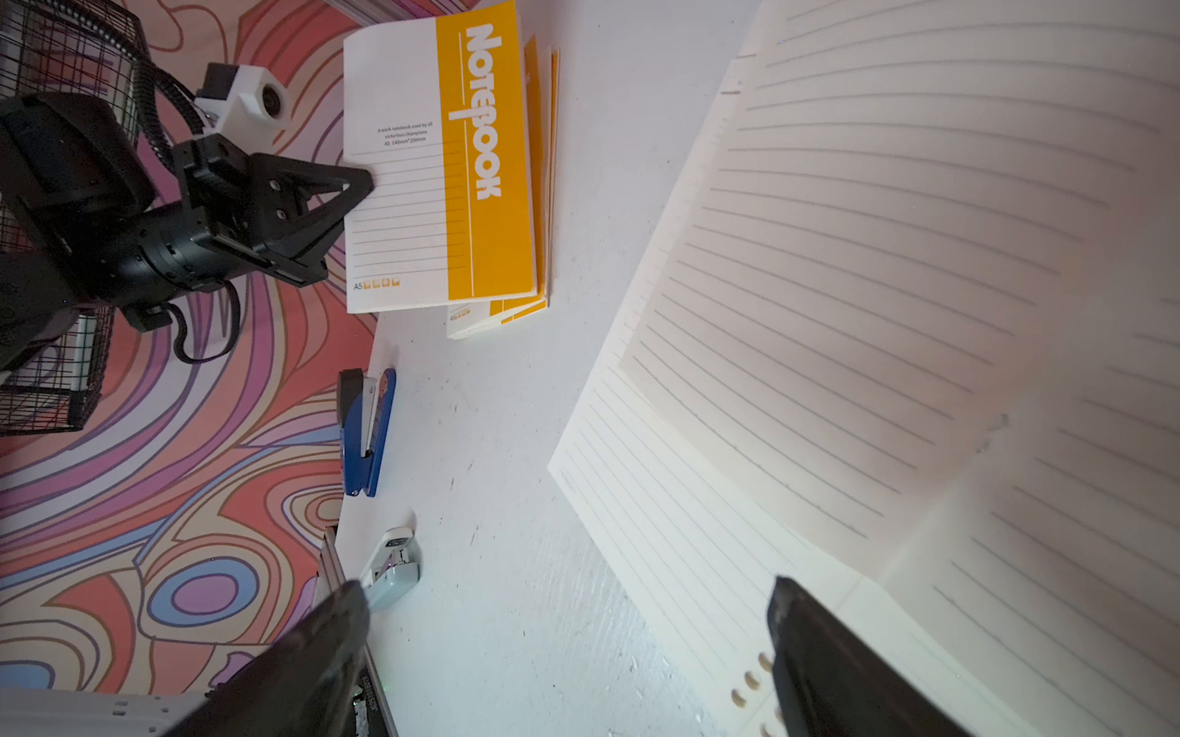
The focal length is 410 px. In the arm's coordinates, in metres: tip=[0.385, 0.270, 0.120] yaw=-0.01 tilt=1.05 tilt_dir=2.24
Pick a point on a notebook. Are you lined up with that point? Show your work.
Notebook: pixel (440, 228)
Spot straight below the gripper: (767, 561)
Error right in the picture: about -0.186 m
Error up in the picture: about 0.197 m
Picture right, in the arm's axes = (cos(yaw), sin(yaw)) = (cos(-0.01), sin(-0.01)) = (1.000, -0.010)
Picture up, in the arm's axes = (-sin(yaw), cos(yaw)) = (0.010, 1.000)
Move = error right * picture right + error up * picture up = -0.186 * (1.000, -0.010) + 0.197 * (0.010, 1.000) = (-0.184, 0.199) m
New position = tip + move = (0.385, 0.270) + (-0.184, 0.199) = (0.201, 0.469) m
Distance to move = sqrt((-0.184)^2 + 0.199^2) = 0.271 m
Lined up (within 0.02 m)? 0.271 >= 0.02, so no
